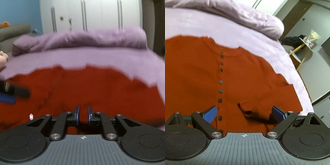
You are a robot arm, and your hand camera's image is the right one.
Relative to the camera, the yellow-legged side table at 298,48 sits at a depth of 176 centimetres.
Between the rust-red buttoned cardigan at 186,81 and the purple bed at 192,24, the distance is 38 centimetres.
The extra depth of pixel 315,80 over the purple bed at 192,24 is 119 centimetres.
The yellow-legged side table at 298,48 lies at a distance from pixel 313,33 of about 56 centimetres.
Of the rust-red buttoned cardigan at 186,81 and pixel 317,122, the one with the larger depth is the rust-red buttoned cardigan at 186,81.
